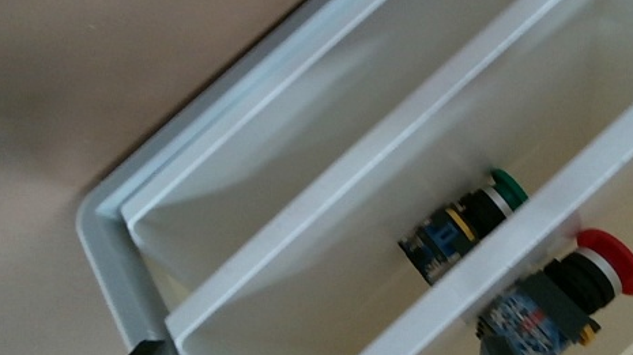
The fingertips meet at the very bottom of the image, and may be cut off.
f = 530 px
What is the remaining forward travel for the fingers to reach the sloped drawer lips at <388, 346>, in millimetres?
16 millimetres.
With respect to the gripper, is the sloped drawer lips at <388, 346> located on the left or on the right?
Right.
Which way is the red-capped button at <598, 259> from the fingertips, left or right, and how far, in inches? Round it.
Right by 5 inches.
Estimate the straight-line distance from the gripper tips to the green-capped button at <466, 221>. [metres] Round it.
0.14 metres.
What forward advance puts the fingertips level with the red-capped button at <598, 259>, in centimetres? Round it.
9 centimetres.
